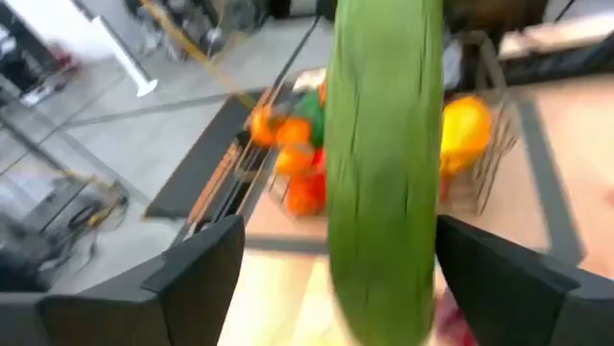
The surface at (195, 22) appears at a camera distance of 174 in.
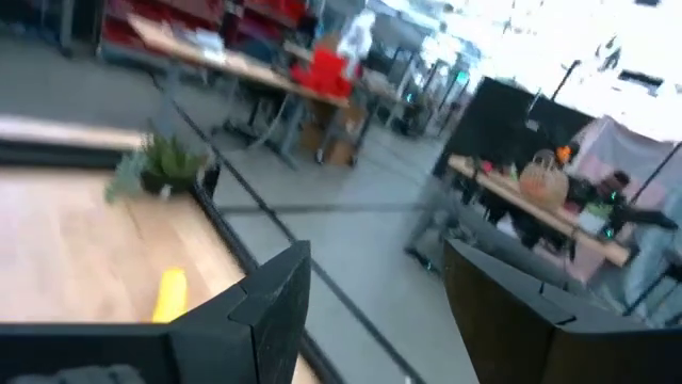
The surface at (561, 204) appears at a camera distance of 91 in.
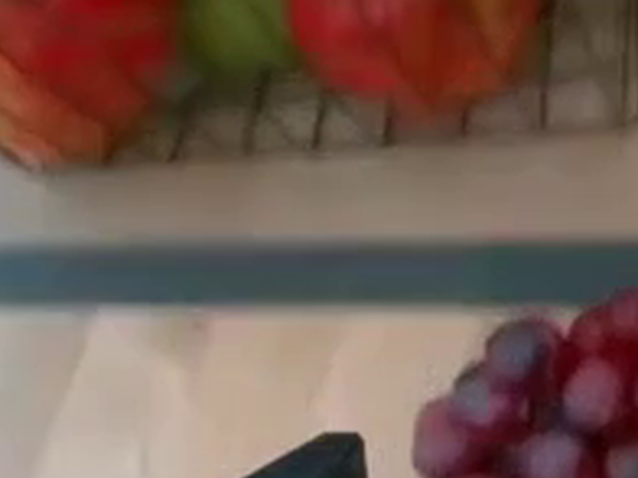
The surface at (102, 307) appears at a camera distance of 16 in.
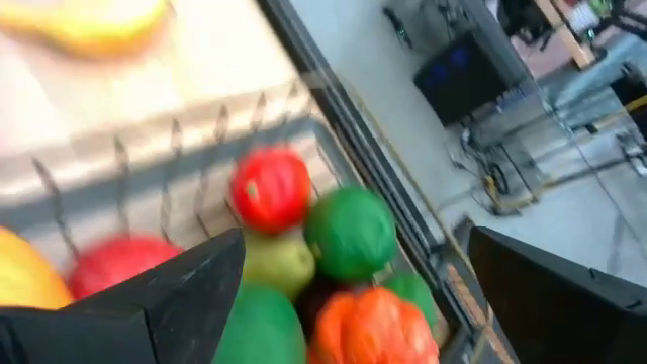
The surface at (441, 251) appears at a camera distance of 15 in.
